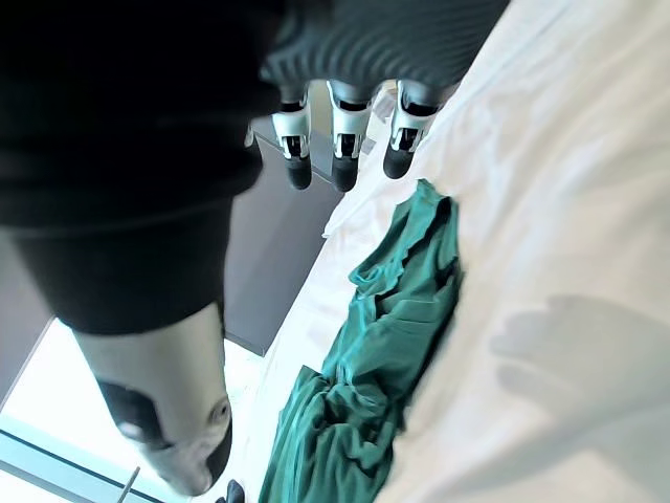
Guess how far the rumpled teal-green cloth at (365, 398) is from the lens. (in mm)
247 mm

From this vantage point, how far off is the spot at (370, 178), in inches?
29.9 in

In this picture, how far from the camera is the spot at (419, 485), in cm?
20.4 cm

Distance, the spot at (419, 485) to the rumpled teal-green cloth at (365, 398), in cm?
6.4 cm

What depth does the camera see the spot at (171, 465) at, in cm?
8.6 cm

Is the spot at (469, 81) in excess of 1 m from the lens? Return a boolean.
false

